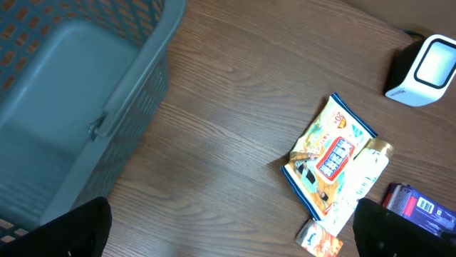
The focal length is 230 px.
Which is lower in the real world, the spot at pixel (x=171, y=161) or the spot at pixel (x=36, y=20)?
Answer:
the spot at pixel (x=171, y=161)
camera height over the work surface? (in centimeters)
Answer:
around 46.5 cm
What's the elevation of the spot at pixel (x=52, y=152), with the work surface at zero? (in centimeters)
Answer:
around 2.6 cm
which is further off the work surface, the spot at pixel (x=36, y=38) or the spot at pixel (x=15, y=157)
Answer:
the spot at pixel (x=36, y=38)
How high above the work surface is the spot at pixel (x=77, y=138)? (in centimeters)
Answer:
around 2.6 cm
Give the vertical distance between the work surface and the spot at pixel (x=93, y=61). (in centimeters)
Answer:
around 2.7 cm
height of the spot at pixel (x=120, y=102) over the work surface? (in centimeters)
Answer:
around 27.7 cm
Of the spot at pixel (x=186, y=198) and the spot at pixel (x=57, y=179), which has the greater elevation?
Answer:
the spot at pixel (x=57, y=179)
